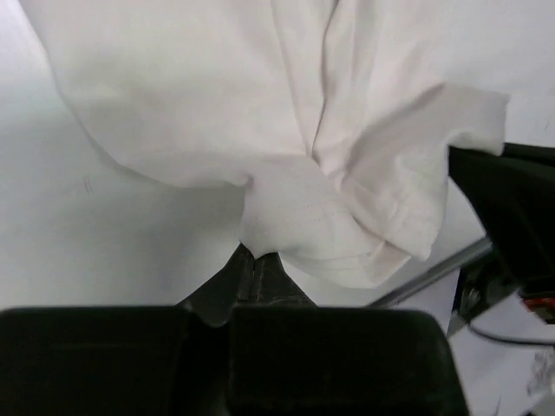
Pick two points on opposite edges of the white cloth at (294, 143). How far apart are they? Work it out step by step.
Real span ≈ 20.4 cm
Edges: (99, 143), (501, 143)
Span in the image = 501 - 99 = 402 px
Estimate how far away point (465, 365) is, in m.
0.496
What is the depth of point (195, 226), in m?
0.216
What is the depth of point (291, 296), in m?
0.086
